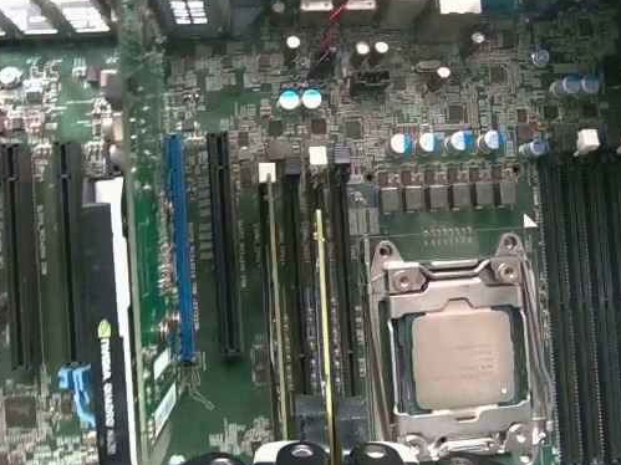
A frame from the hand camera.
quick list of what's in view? Motherboard, CPU in socket, memory sticks, expansion slots, Nvidia Quadro card, capacitors, gripper tips
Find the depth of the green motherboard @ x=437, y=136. 21.6 centimeters
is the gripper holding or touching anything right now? Can't tell for sure; its black and white tips are at the bottom edge by the lower ends of the memory sticks, but no clear grip is visible.
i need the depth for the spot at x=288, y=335 20.4 centimeters
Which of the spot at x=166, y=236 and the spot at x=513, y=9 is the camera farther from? the spot at x=513, y=9
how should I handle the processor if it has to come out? Release the retention levers and frame first, then lift it straight up by its edges without touching the contacts.
